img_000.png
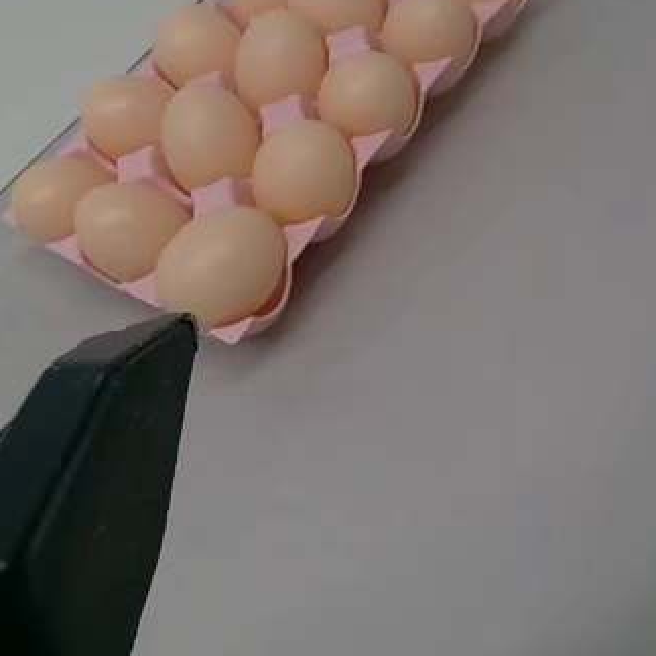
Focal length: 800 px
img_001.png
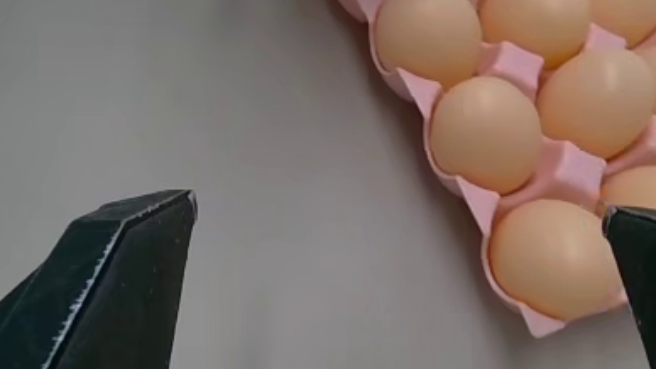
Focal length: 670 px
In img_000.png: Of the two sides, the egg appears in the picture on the left.
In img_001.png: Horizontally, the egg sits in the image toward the right.
